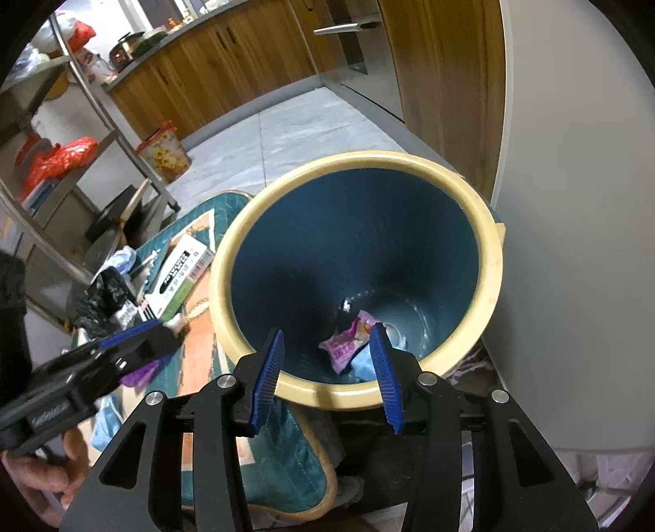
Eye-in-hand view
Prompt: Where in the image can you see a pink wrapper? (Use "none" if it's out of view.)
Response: [346, 342]

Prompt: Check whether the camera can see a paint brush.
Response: no

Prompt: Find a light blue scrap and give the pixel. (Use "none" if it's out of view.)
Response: [364, 364]

